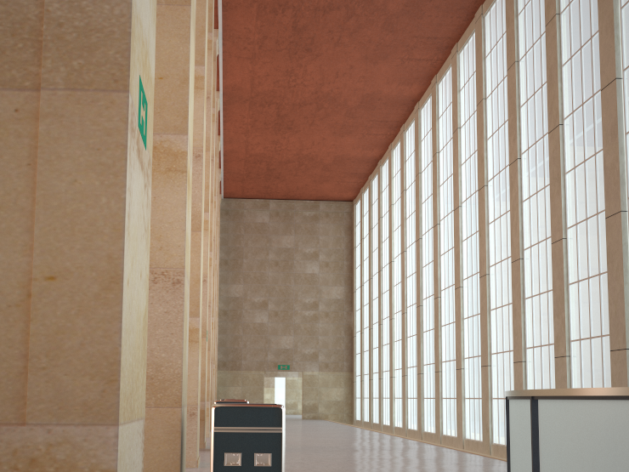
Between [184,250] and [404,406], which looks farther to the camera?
[404,406]

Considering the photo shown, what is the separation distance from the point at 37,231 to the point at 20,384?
0.93m

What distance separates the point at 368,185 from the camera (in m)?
55.0

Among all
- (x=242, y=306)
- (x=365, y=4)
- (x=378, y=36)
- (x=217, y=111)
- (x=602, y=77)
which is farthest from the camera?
(x=242, y=306)

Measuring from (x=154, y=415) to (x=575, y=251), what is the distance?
1559 cm

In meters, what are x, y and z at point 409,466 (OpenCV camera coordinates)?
(2.33, 5.63, 18.10)

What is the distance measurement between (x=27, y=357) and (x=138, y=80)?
6.76 ft

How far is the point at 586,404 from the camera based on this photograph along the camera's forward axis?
7997 millimetres

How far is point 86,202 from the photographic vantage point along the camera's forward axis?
15.1 ft

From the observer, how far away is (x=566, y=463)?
8317 mm

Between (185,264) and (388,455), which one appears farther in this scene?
(388,455)

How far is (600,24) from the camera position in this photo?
21.6 metres

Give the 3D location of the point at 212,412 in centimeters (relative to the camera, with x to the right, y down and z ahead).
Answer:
(-143, 247, 1033)

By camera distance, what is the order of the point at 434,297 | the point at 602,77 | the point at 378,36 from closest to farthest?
the point at 602,77, the point at 378,36, the point at 434,297

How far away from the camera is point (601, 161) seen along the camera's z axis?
21325 millimetres

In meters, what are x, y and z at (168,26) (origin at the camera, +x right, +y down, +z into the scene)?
(-2.26, -3.21, 11.94)

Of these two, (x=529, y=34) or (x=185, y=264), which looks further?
(x=529, y=34)

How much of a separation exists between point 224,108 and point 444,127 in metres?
12.3

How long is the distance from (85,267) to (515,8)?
2634 cm

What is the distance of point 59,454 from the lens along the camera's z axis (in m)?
4.25

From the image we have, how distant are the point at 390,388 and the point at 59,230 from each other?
4192cm

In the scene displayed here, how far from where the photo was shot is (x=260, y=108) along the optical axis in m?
42.0

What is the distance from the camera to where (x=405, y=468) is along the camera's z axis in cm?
1762
